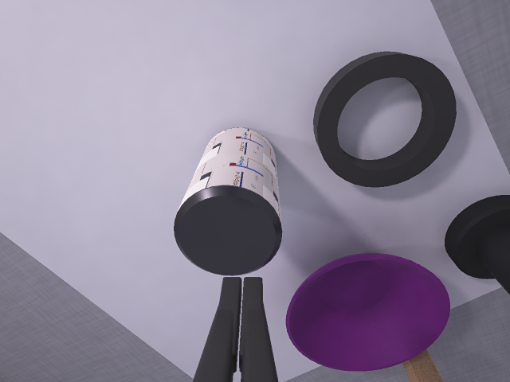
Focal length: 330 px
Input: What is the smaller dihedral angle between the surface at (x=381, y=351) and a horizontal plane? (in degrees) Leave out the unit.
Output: 56
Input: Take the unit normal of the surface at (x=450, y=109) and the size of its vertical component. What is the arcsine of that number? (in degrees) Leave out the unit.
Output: 90
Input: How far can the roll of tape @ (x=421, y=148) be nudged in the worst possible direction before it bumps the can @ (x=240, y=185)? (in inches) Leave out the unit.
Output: 1.5
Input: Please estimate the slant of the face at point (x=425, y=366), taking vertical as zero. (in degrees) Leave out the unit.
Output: 0
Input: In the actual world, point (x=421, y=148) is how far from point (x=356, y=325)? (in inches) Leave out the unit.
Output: 8.7
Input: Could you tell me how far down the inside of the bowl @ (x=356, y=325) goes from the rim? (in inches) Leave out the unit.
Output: 1.8
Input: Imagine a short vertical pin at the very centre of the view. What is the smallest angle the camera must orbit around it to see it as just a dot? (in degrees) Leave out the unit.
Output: 27
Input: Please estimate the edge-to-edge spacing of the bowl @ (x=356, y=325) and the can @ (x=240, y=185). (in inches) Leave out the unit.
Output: 3.2
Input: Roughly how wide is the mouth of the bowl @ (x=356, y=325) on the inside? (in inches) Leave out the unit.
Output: 6.0
